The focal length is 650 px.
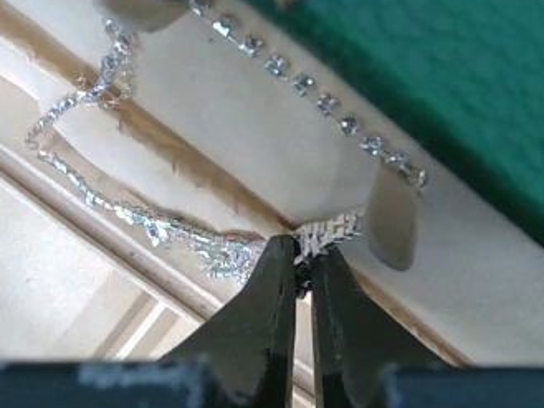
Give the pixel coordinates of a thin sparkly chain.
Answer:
(344, 124)

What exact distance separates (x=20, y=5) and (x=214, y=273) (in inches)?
3.58

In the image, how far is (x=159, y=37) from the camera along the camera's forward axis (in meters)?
0.103

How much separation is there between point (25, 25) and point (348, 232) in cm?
8.2

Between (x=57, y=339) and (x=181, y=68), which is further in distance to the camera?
(x=57, y=339)

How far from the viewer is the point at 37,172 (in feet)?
0.621

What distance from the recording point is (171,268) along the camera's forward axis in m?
0.197

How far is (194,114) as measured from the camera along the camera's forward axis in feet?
0.417

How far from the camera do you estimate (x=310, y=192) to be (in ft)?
0.412

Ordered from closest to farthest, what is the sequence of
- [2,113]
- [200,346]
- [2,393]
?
[2,393] < [200,346] < [2,113]

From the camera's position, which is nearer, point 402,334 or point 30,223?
point 402,334

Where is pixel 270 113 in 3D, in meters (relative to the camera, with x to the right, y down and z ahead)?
(0.000, -0.014, 0.100)

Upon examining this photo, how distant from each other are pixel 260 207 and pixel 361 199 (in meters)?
0.045

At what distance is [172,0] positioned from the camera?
83mm

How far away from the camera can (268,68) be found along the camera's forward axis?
0.278 feet

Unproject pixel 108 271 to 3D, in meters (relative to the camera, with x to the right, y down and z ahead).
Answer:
(-0.061, 0.025, 0.249)

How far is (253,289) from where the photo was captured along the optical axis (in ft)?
0.369

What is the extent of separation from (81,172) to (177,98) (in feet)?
0.229
